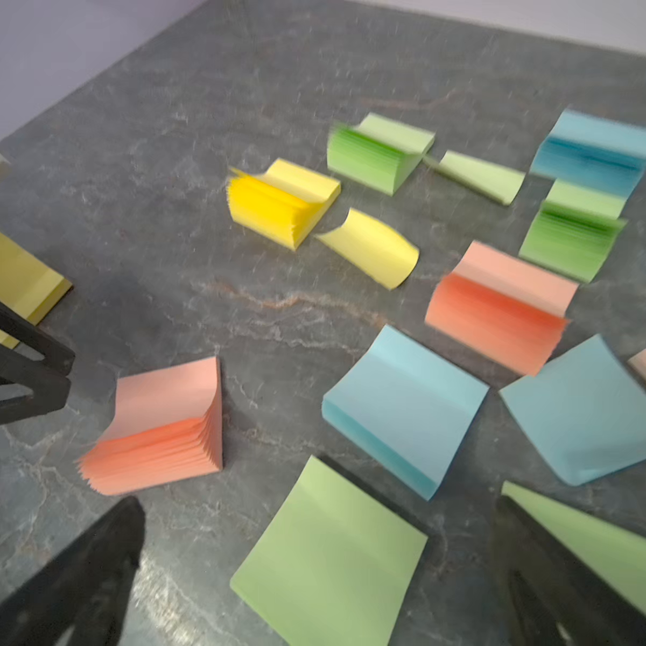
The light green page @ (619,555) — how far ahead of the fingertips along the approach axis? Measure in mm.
55mm
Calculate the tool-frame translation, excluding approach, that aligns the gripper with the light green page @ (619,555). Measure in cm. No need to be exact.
16cm to the right, then 10cm down
